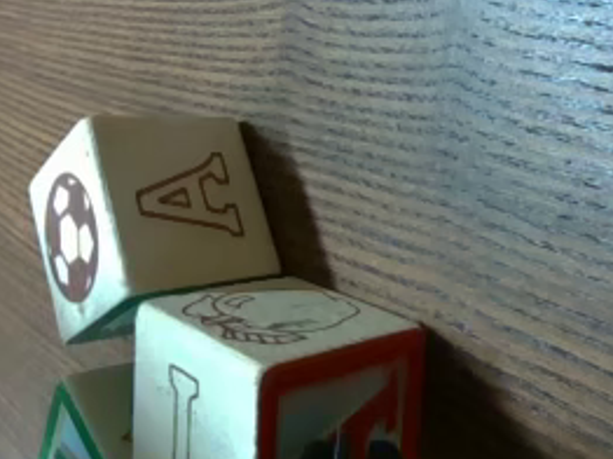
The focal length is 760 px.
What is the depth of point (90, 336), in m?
0.13
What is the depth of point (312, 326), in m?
0.10
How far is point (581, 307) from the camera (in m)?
0.09
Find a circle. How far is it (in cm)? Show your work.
Location: (71, 211)
Edges: (70, 174), (70, 300)
Size in the image = 300 - 174 = 126 px
Actual size ≈ 2.1 cm
Distance from the camera = focal length × actual size / size in the image = 760 × 2.1 / 126 = 12.7 cm
